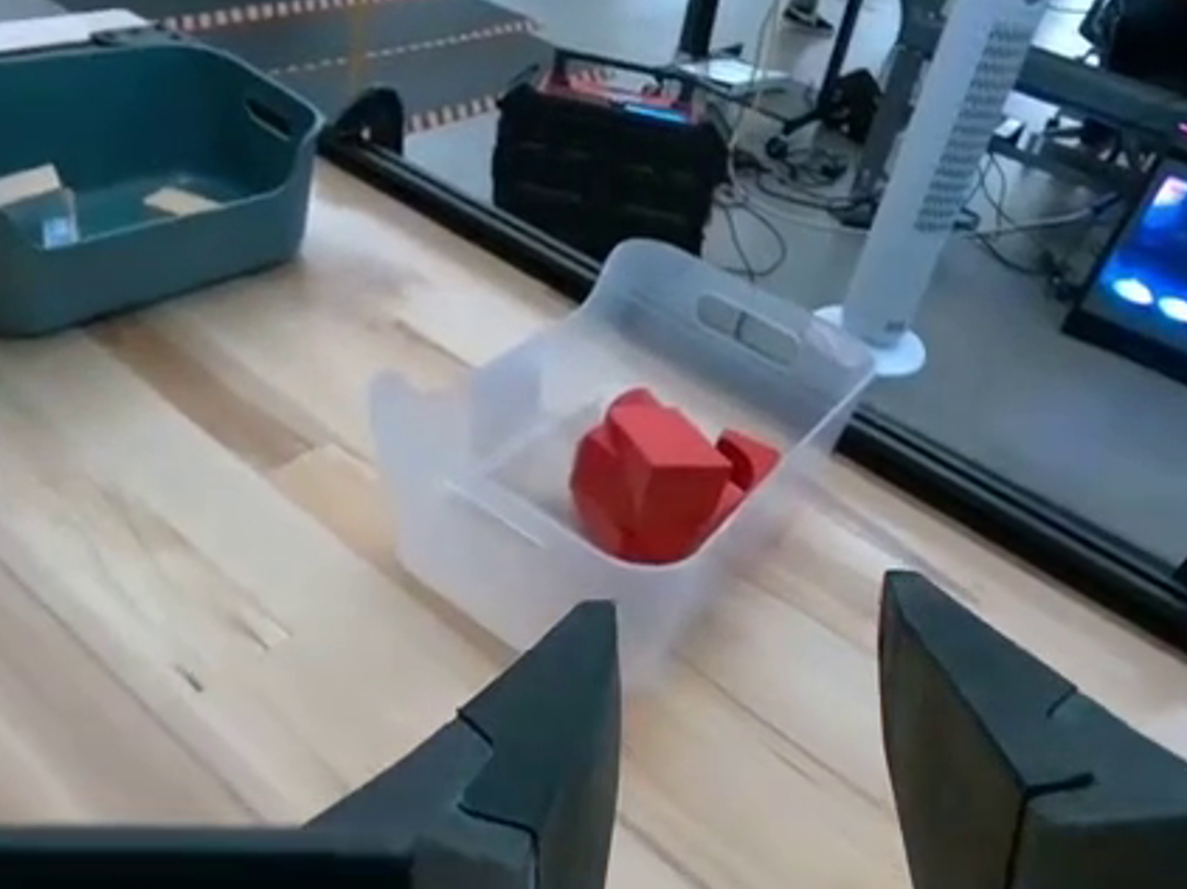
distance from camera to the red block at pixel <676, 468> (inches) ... 12.7
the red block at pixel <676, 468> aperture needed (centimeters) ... 4.0
